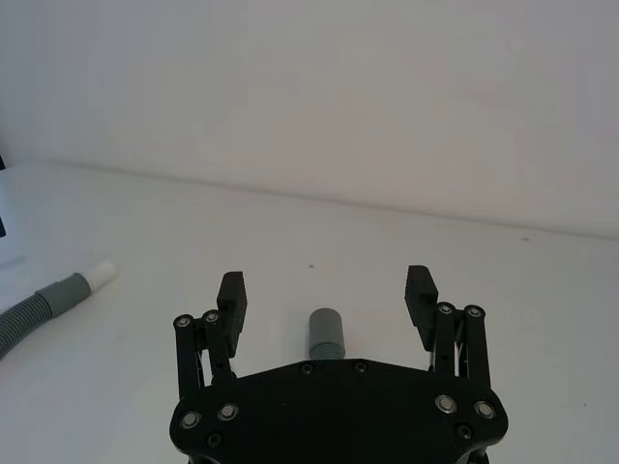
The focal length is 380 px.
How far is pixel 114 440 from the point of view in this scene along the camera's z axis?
0.711ft

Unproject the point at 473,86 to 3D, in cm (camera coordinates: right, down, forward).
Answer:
(15.9, -14.3, 37.1)

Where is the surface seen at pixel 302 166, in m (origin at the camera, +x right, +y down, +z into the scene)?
(-0.012, -0.083, 0.486)

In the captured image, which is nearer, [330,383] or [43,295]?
[330,383]

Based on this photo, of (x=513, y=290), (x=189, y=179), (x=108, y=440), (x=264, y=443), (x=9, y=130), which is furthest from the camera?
(x=9, y=130)

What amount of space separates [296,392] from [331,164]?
0.38m

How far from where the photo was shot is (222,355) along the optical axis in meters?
0.14

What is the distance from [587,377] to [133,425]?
0.28 metres

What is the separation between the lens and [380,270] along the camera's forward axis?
1.127 feet

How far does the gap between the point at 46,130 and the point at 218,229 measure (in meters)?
0.43

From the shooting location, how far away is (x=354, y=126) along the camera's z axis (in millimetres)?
433

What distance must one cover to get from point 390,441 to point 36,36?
712 millimetres

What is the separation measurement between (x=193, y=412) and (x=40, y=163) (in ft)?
2.24

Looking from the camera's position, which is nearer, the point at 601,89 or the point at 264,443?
the point at 264,443

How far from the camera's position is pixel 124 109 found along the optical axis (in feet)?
1.82

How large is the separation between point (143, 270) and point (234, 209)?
142 mm

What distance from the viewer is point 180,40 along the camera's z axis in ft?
1.53

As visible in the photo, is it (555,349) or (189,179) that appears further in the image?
(189,179)

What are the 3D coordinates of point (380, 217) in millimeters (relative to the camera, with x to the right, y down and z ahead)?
(79, -15, 435)

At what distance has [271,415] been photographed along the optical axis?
10.4 centimetres

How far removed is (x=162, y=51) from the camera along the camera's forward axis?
0.49 m

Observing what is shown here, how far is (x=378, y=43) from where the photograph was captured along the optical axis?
381mm

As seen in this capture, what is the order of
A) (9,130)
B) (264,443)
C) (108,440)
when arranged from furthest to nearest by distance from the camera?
(9,130)
(108,440)
(264,443)
